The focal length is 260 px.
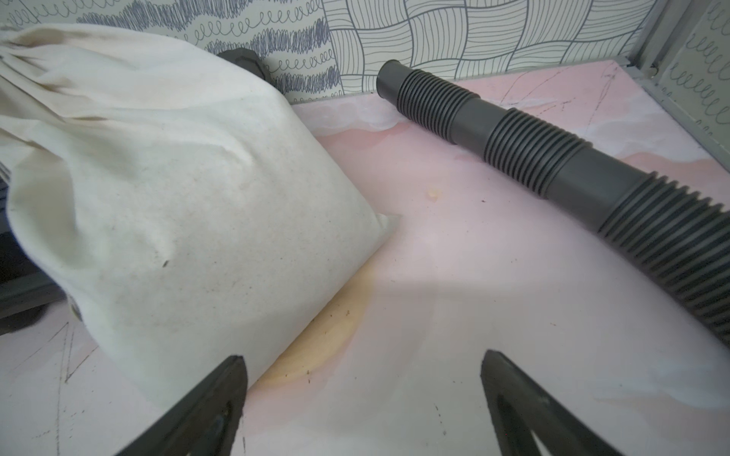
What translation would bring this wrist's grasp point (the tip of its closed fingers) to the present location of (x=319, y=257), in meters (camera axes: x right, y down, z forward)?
(-0.025, -0.031, 0.055)

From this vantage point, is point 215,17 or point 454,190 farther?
point 215,17

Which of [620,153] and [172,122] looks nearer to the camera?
[172,122]

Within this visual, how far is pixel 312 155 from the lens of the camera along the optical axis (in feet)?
0.49

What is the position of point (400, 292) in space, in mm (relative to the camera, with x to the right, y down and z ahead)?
(29, 48, 190)

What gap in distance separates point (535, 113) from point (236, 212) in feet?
1.00

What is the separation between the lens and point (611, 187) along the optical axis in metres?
0.17

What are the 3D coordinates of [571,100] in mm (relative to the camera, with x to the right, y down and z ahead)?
(225, -122, 273)

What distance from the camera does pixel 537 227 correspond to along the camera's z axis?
199mm

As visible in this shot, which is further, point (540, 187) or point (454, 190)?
point (454, 190)

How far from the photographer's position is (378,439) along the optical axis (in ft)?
0.47

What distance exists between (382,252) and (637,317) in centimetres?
16.3

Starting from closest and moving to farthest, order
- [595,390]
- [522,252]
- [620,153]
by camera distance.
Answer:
[595,390], [522,252], [620,153]

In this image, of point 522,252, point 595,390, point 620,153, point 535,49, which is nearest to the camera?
point 595,390

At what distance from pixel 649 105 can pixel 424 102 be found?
219 mm

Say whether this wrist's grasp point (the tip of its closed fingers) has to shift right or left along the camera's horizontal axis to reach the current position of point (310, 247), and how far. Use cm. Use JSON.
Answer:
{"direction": "left", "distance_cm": 3.0}

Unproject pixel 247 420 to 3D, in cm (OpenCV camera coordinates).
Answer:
(-7.2, 11.7, 16.1)

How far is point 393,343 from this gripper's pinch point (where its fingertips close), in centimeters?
8.3

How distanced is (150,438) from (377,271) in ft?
0.51

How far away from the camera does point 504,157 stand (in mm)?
213

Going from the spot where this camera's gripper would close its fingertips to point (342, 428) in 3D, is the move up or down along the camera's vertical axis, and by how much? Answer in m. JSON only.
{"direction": "down", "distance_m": 0.062}

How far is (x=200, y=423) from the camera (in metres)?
0.07

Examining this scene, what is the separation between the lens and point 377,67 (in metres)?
0.37

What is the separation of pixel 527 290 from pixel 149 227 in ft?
0.72

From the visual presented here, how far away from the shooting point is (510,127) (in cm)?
20.9

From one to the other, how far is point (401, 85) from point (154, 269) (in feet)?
0.86

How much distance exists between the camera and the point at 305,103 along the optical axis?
37.8cm
